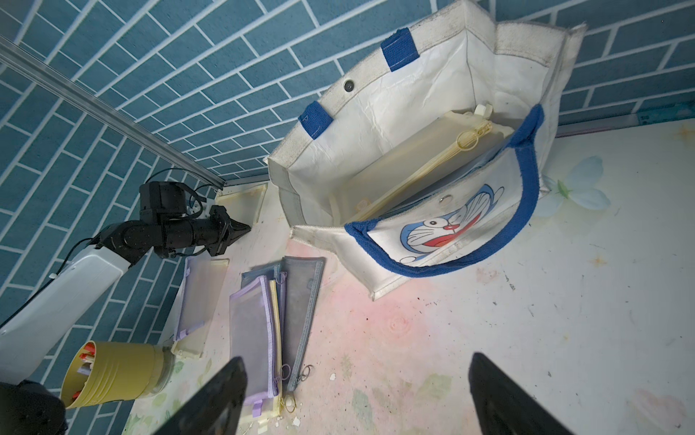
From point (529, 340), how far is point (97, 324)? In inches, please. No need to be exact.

36 inches

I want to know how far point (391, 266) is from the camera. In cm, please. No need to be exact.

26 centimetres

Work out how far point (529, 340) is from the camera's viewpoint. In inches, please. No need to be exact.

13 inches

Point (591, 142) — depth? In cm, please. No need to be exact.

37 centimetres

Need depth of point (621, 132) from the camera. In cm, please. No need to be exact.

36 centimetres

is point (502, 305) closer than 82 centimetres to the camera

yes

